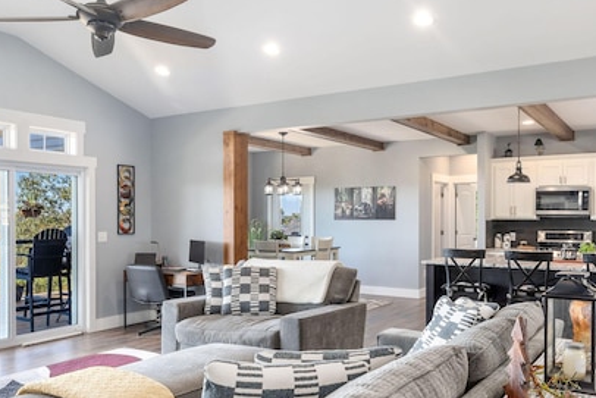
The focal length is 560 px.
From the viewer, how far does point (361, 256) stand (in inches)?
389

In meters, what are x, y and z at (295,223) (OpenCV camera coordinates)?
(-0.04, 0.49, 10.63)

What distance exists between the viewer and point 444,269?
612 centimetres

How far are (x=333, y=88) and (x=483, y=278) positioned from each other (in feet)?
8.26

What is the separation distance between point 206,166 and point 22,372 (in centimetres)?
308

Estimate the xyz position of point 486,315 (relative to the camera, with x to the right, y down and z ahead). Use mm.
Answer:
(882, 543, 2548)

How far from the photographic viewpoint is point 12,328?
568 cm

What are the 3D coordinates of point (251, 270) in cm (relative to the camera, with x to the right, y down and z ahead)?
(-39, 62, 475)

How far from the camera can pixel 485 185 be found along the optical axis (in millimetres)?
8352

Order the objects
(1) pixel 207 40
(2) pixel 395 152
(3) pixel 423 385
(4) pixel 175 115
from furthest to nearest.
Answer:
(2) pixel 395 152 → (4) pixel 175 115 → (1) pixel 207 40 → (3) pixel 423 385

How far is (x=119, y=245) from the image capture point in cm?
682

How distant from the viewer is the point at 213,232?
265 inches

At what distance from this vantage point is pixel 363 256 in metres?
9.87

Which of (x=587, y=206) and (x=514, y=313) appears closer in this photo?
(x=514, y=313)

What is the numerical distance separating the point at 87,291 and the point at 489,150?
605 centimetres

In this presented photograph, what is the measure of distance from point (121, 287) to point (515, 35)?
510 cm

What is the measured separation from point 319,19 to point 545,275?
3190mm

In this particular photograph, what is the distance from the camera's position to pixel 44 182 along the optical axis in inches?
240

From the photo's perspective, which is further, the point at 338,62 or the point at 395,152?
the point at 395,152

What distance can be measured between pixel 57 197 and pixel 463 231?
23.4 ft

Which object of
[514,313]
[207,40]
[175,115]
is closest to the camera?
[514,313]

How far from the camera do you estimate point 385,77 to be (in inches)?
213
